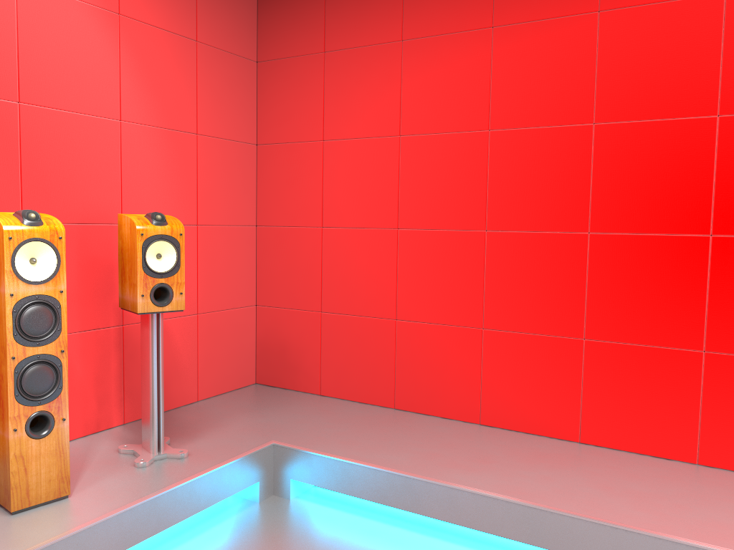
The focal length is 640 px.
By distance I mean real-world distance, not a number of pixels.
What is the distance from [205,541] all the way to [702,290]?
2.31 m

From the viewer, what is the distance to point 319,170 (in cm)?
370

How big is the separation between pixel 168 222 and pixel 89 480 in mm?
1073

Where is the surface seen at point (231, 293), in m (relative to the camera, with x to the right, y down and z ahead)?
(-0.81, 0.11, 3.81)

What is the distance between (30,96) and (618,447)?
3.02 metres

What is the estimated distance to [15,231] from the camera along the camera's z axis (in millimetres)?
2132

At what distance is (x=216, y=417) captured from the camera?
332 centimetres

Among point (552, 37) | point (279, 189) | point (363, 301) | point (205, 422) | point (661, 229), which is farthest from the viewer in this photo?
point (279, 189)

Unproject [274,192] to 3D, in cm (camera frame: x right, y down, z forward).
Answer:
(-57, -51, 388)

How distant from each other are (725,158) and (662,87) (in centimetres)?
41

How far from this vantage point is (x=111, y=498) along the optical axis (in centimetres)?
233

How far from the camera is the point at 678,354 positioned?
9.14 feet

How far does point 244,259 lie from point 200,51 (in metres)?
1.21

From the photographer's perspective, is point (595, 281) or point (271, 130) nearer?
point (595, 281)

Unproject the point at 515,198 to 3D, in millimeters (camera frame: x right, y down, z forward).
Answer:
(729, -378, 3117)

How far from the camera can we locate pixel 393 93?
11.2ft

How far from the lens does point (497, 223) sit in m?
3.17

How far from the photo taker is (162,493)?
2.39 meters

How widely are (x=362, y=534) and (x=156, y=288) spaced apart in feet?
4.33

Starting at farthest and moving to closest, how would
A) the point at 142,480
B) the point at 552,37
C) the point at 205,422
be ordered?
the point at 205,422, the point at 552,37, the point at 142,480

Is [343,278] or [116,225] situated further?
[343,278]

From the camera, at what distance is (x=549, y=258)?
10.00 feet

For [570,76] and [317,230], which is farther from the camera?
[317,230]
